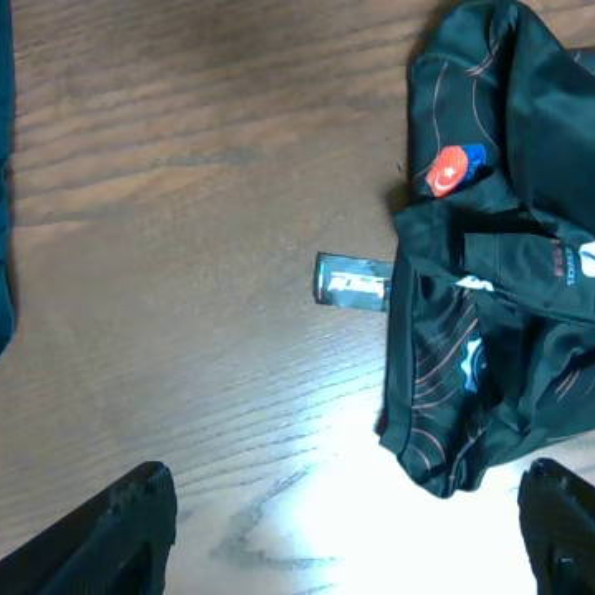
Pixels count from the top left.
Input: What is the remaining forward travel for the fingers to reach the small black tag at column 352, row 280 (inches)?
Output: 8.9in
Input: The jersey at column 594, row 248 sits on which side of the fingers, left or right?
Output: right
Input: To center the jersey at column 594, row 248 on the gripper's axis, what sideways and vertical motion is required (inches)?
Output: right by 5.4in / down by 1.4in
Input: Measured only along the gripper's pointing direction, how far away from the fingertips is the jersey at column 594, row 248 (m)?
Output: 0.213m
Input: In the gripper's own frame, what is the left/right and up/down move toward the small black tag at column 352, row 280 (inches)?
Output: right by 0.1in / down by 2.4in
